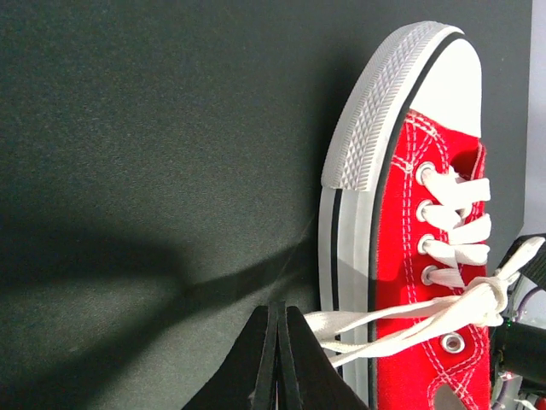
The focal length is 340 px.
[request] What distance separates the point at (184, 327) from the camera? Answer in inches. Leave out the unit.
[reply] 4.0
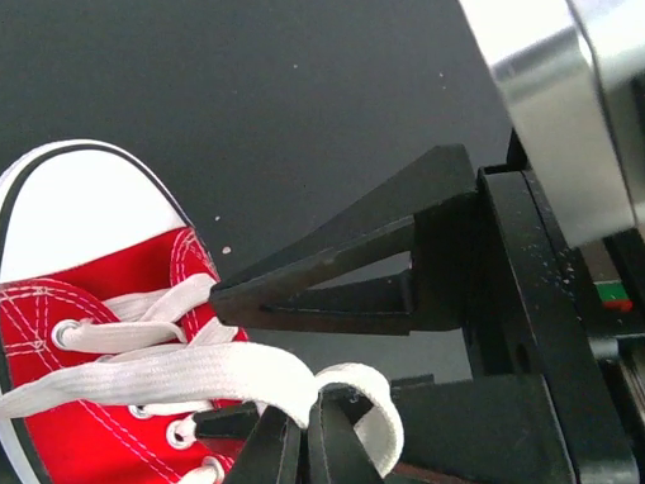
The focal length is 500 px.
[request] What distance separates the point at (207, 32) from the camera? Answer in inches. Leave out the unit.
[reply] 11.6
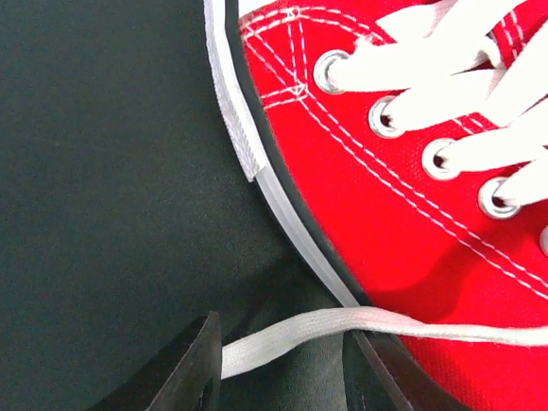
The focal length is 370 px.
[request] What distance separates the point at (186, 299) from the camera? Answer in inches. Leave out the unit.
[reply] 4.5
